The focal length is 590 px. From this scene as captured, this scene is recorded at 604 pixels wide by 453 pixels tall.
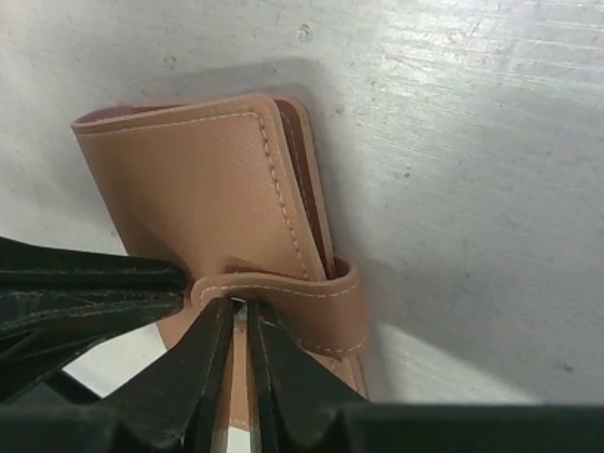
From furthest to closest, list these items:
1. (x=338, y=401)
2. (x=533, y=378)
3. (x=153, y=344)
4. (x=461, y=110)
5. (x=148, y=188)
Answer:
(x=153, y=344) > (x=148, y=188) > (x=533, y=378) > (x=461, y=110) > (x=338, y=401)

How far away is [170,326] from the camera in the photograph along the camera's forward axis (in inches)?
7.16

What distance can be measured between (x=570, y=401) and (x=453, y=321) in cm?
2.9

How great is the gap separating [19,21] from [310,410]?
0.528ft

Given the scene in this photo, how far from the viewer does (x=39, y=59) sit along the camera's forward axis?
18.1cm

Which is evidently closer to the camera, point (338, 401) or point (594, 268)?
point (338, 401)

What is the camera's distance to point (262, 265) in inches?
5.67

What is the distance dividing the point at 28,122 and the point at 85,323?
9.1cm

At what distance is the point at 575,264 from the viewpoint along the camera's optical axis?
11.4 centimetres

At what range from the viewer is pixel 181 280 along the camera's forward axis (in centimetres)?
16.4

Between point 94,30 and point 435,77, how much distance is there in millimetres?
100

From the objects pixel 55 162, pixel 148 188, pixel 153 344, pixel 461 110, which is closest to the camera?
pixel 461 110

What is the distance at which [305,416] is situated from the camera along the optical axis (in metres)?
0.075

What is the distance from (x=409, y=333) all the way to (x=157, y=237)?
7.3 cm

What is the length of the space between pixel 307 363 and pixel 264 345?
1.2 centimetres

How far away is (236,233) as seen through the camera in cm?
14.3

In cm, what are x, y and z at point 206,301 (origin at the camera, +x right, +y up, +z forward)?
(-2.6, -2.0, 15.7)

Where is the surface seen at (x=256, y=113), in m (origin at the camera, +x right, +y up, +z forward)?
(-0.010, 0.024, 0.123)

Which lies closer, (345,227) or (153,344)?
(345,227)

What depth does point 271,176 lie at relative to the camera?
0.128 m

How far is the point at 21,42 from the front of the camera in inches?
7.15

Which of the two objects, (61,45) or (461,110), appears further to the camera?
(61,45)

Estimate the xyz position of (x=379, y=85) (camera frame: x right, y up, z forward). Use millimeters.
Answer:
(15, 28, 119)
